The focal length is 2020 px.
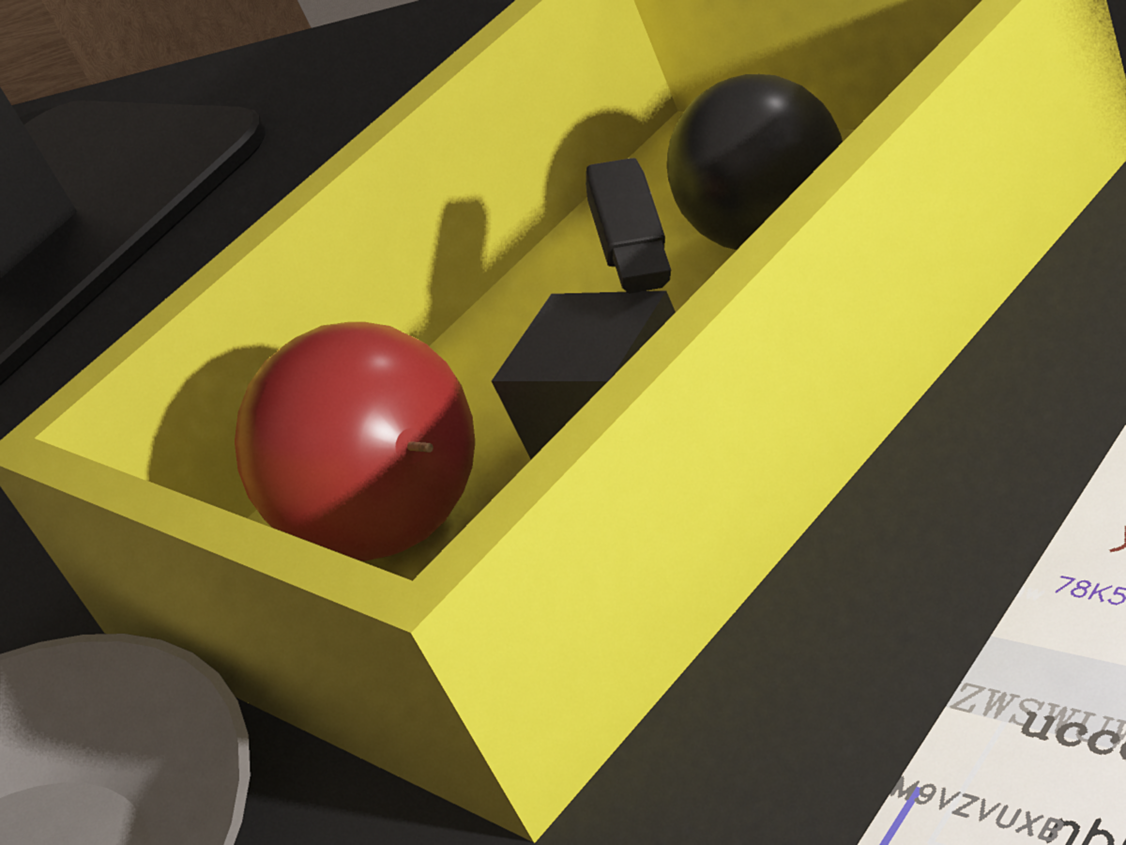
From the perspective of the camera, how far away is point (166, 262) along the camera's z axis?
2.717 ft

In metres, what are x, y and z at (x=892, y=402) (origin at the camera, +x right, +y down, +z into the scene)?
(0.093, -0.006, 0.568)

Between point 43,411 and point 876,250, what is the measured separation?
0.822 ft

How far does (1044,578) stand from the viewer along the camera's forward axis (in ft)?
1.65

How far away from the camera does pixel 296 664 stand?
20.84 inches

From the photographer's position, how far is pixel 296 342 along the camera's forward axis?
1.921ft

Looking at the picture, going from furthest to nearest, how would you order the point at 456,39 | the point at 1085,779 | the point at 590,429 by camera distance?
the point at 456,39, the point at 590,429, the point at 1085,779

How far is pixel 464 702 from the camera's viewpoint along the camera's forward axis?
0.47 m

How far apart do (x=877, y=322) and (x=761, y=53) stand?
179 millimetres

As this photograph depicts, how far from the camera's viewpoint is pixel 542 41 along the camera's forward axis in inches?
27.70

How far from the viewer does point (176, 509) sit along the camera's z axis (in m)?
0.54

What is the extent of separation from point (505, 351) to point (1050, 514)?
0.22 metres

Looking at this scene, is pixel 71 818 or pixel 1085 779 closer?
pixel 1085 779

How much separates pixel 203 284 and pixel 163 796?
0.16 meters

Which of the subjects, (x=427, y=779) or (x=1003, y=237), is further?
(x=1003, y=237)

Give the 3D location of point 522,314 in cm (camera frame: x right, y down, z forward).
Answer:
(-1.4, -3.7, 68.7)

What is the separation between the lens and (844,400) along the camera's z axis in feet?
1.81

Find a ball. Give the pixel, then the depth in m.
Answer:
(746, 153), 0.621 m
